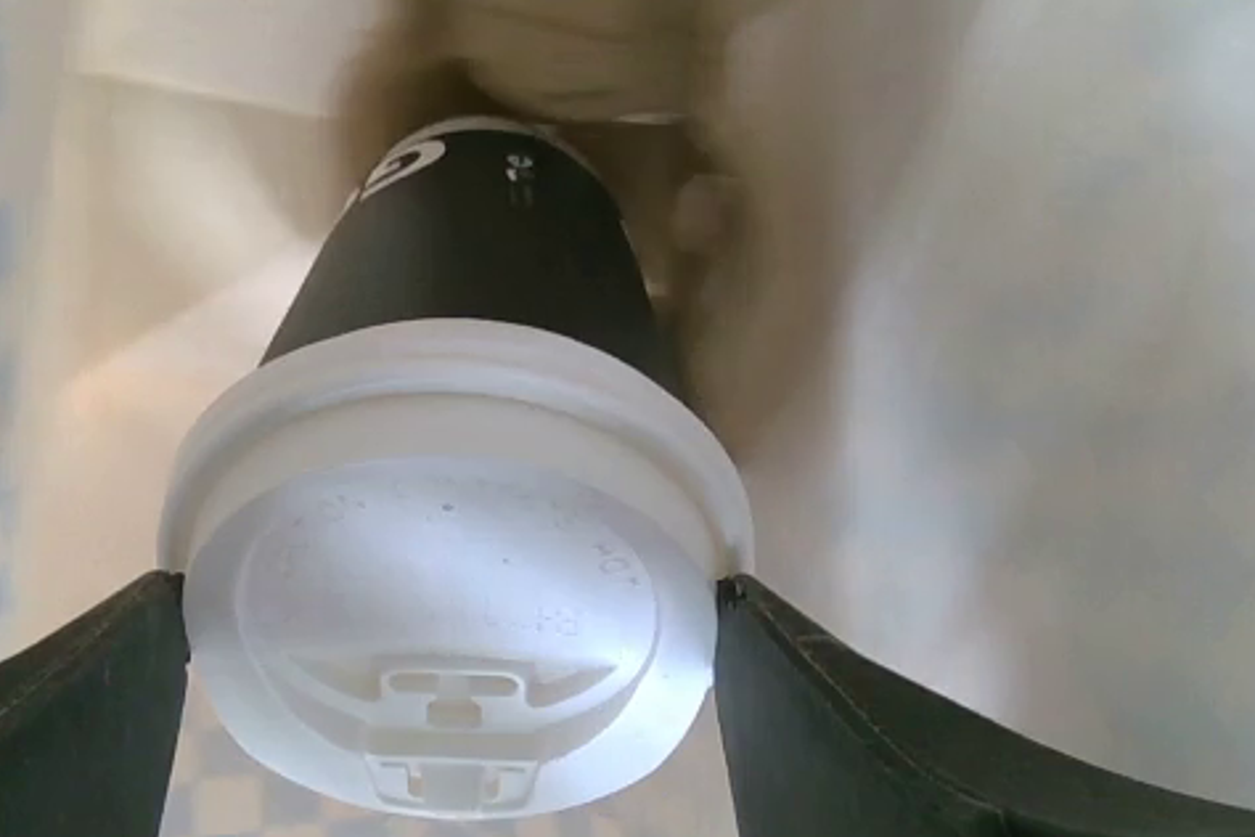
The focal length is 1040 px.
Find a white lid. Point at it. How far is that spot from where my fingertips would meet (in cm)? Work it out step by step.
Where the fingertips would meet: at (454, 596), depth ≈ 14.9 cm
White lid: at (454, 533), depth ≈ 13.2 cm
Ahead = object depth - fingertip depth = 13.2 - 14.9 = -1.7 cm
Right of the fingertips ≈ 0.1 cm
Down from the fingertips ≈ -1.0 cm
Distance = √(ahead² + right² + down²) = √((-1.7)² + 0.1² + (-1.0)²) = 2.0 cm
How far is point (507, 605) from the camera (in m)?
0.14
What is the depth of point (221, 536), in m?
0.14
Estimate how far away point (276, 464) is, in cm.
13.1
